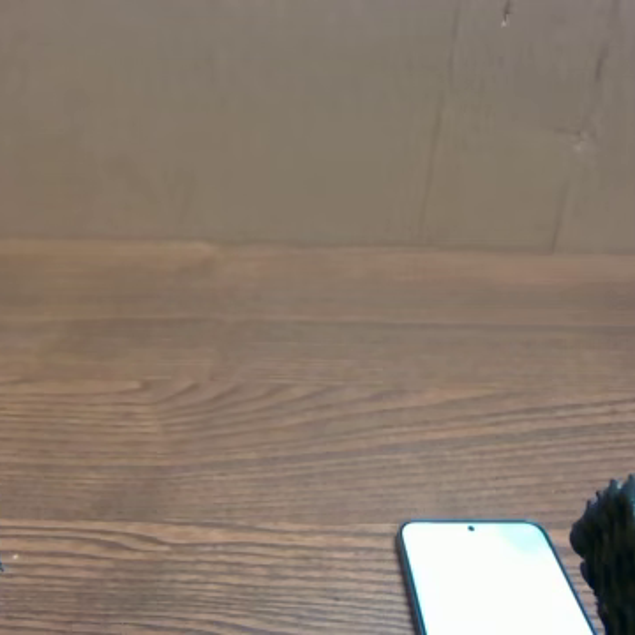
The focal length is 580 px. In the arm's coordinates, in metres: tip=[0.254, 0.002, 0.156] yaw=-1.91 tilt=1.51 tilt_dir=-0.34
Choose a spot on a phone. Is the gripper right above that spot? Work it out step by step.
Phone: pixel (484, 570)
Spot straight below the gripper: below the picture
Gap right in the picture ~ 0.109 m
Gap up in the picture ~ 0.109 m
Picture right, in the arm's axes = (cos(yaw), sin(yaw)) = (cos(-1.91), sin(-1.91)) = (-0.333, -0.943)
Picture up, in the arm's axes = (-sin(yaw), cos(yaw)) = (0.943, -0.333)
Move = gap right * picture right + gap up * picture up = 0.109 * (-0.333, -0.943) + 0.109 * (0.943, -0.333) = (0.066, -0.139) m
Goal = tip + move = (0.254, 0.002) + (0.066, -0.139) = (0.320, -0.137) m
Distance to move = sqrt(0.066**2 + (-0.139)**2) = 0.154 m
Lined up (within 0.02 m)? 0.154 >= 0.02, so no
